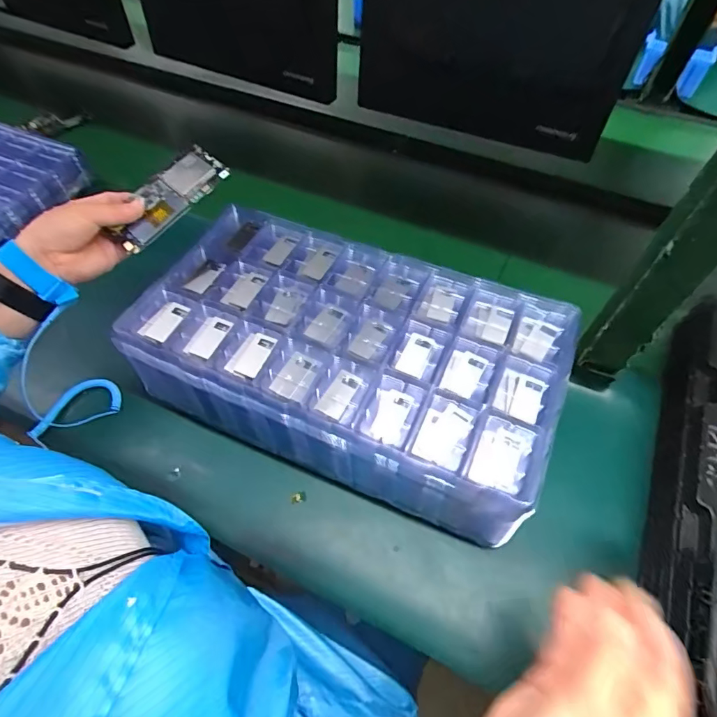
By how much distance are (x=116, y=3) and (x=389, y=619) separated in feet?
3.856

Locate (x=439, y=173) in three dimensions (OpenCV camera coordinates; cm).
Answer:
(14.0, -32.3, 80.2)

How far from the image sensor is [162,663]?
0.698ft

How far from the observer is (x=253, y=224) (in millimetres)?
510

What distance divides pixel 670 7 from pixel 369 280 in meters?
1.152

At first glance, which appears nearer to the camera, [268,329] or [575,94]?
[268,329]

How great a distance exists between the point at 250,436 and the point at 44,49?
96.0 centimetres

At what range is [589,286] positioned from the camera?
0.618m

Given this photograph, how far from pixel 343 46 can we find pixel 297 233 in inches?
29.63

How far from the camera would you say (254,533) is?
0.428 metres

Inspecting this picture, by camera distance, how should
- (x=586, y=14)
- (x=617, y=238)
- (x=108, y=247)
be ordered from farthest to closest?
(x=617, y=238)
(x=586, y=14)
(x=108, y=247)

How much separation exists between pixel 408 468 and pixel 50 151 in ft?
2.252

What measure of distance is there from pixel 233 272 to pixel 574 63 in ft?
1.849

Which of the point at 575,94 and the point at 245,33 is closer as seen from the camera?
the point at 575,94

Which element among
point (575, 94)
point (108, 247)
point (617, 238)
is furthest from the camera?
point (617, 238)

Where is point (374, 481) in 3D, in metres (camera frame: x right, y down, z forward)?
(0.015, 0.112, 0.421)

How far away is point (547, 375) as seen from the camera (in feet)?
1.327

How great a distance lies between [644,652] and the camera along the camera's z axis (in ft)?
0.847

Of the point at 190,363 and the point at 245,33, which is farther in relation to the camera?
the point at 245,33

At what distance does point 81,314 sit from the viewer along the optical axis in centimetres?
62.7

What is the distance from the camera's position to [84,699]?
182 mm

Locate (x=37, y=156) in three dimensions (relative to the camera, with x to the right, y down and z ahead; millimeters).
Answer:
(-458, -288, 656)

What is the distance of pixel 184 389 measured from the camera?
0.440 metres
